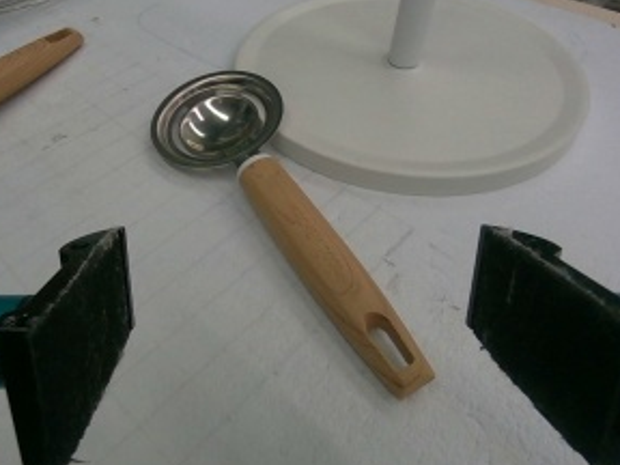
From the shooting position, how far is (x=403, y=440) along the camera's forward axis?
0.162m

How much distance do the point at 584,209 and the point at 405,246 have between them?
0.091 meters

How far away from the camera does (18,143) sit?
0.247m

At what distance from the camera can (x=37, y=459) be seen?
0.063 metres

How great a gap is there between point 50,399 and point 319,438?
0.114 meters

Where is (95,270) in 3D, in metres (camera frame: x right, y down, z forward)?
(-0.038, 0.007, 0.079)

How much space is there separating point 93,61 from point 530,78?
0.277 meters

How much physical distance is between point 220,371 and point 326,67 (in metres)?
0.198

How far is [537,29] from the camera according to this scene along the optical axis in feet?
1.072

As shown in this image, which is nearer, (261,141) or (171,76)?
(261,141)

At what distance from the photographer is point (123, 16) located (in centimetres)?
34.8

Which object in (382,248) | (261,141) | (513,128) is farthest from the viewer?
(513,128)

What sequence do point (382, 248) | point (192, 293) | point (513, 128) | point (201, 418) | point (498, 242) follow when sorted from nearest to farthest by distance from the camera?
point (498, 242) → point (201, 418) → point (192, 293) → point (382, 248) → point (513, 128)

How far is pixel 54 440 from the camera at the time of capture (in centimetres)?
6.4

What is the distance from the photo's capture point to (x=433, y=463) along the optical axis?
158 millimetres

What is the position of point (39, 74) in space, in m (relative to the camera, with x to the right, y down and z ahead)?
(-0.173, -0.102, 0.281)

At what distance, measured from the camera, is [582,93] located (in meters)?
0.281

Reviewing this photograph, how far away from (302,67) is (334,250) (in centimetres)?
14.7

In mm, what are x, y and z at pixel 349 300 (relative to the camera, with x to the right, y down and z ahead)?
(14, 25, 179)

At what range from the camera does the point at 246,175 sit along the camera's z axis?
214 millimetres

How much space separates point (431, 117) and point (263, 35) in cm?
13.0

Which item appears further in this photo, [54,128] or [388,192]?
[54,128]

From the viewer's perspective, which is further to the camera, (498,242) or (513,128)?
(513,128)
